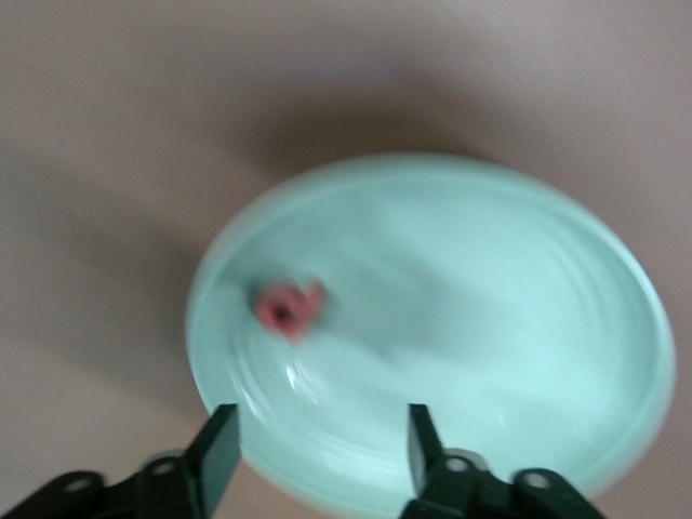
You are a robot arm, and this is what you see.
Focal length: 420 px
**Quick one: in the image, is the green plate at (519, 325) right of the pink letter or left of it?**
right

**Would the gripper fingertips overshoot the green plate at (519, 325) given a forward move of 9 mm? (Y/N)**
N

